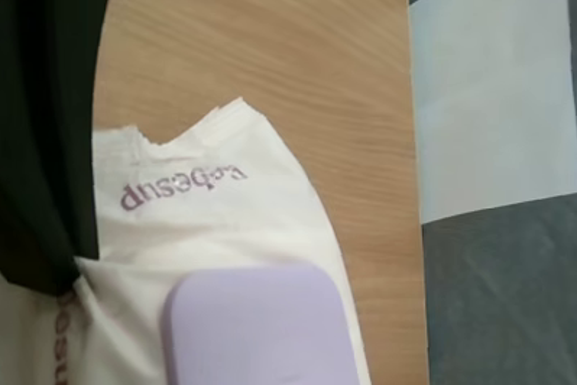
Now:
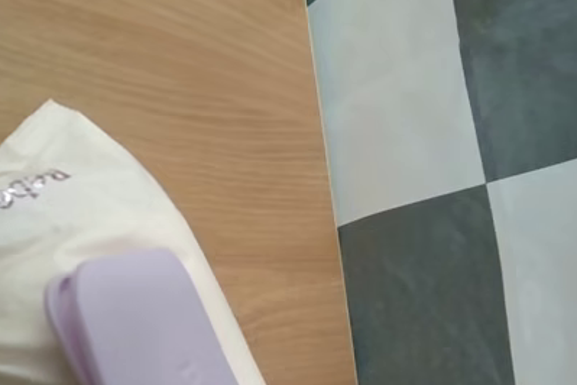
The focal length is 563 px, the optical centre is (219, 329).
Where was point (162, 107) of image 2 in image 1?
[280, 91]
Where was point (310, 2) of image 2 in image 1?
[412, 2]
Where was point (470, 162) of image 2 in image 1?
[568, 170]
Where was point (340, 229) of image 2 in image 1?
[424, 226]
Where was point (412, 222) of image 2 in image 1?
[501, 224]
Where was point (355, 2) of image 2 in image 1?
[459, 5]
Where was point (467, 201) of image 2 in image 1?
[560, 208]
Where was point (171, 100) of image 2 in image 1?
[288, 85]
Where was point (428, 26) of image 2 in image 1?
[536, 34]
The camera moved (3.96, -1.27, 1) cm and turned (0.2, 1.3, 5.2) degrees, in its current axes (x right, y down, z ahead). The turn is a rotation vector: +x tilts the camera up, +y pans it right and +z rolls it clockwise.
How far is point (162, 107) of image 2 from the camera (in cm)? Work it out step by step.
In image 1: (280, 91)
Lens distortion: small
Without the rotation = (280, 91) rotated by (-0.2, -1.3, -5.2) degrees = (245, 90)
Disparity in x = 245 - 162 = 83 px
Pixels from centre = 245 - 219 = 26 px
Depth = (focal length × move right - pixels from centre × move ahead) / disparity = (563 × 3.96 - 26 × 1) / 83 = (2229.48 - 26) / 83 = 2203.48 / 83 = 26.5 cm
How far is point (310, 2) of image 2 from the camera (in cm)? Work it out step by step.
In image 1: (412, 2)
Lens distortion: small
Without the rotation = (412, 2) rotated by (-0.2, -1.3, -5.2) degrees = (368, -9)
Disparity in x = 368 - 310 = 58 px
Pixels from centre = 368 - 219 = 149 px
Depth = (focal length × move right - pixels from centre × move ahead) / disparity = (563 × 3.96 - 149 × 1) / 58 = (2229.48 - 149) / 58 = 2080.48 / 58 = 35.9 cm
